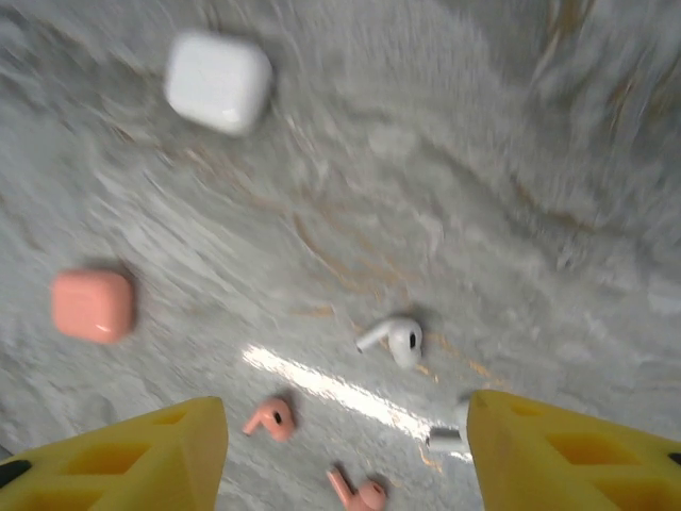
distance the spot at (301, 348) and the spot at (167, 375)
Measure in inches. Round it. Return JSON.
Answer: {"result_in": 4}
Which is the more distant of the spot at (165, 426) and the spot at (455, 373)? Return JSON.
Answer: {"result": "spot at (455, 373)"}
Estimate how far from the lens the spot at (167, 375) is. Measure in inches. Round it. Return JSON.
Answer: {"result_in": 10}
How far apart, point to point, are the spot at (455, 373) and the spot at (165, 426) (inches)? Round it. Return JSON.
Answer: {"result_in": 5}
Please determine whether the spot at (301, 348) is closer to the camera than the spot at (648, 257). Return JSON.
Answer: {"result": false}
